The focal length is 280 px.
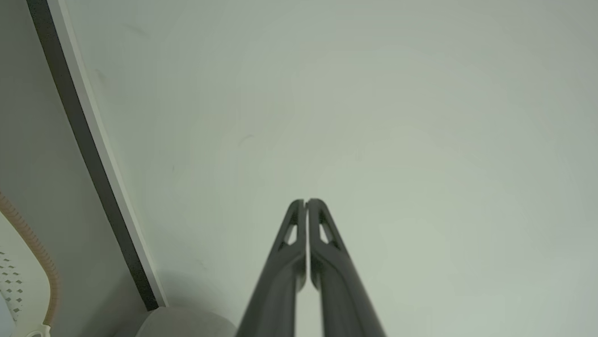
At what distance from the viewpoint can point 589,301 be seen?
0.738 metres

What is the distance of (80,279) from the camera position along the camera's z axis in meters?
0.590

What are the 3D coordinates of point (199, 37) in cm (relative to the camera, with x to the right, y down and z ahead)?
(-17.9, -23.6, 51.1)

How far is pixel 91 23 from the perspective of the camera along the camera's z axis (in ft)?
1.658

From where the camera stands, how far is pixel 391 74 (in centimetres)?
52.8

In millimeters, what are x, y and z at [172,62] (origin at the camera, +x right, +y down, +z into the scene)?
(-239, -200, 531)

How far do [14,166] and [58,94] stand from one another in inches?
6.79

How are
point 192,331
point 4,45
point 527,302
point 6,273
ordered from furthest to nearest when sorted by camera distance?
point 527,302, point 192,331, point 4,45, point 6,273

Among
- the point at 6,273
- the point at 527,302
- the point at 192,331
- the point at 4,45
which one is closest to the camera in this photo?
the point at 6,273

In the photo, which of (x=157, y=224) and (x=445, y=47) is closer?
(x=445, y=47)

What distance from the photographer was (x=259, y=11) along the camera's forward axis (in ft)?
1.611

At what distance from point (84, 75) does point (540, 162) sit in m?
0.963

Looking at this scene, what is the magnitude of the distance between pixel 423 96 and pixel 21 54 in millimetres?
742

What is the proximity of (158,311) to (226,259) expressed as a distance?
0.212m

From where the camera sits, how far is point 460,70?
0.520 metres

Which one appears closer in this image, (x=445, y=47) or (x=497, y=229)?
(x=445, y=47)

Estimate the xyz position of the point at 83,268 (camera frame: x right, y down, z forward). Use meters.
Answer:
(-0.489, 0.226, 0.598)

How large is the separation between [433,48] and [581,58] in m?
0.284

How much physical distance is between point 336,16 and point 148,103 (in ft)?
1.314

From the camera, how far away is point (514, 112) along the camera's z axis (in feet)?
1.790

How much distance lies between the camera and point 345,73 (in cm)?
53.0

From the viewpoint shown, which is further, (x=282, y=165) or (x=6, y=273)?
(x=282, y=165)

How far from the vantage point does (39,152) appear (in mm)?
512
